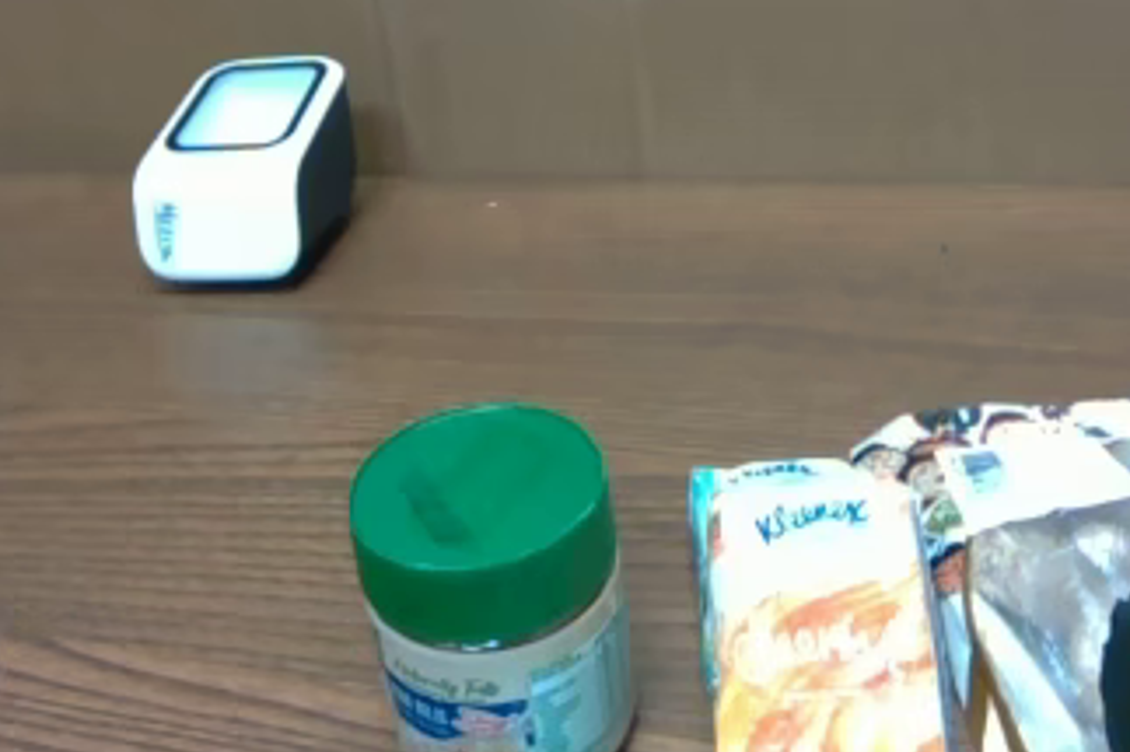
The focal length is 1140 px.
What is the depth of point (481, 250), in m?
0.593
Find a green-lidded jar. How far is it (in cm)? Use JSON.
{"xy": [484, 536], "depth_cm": 26.3}
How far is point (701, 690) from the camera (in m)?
0.318
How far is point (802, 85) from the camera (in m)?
0.601
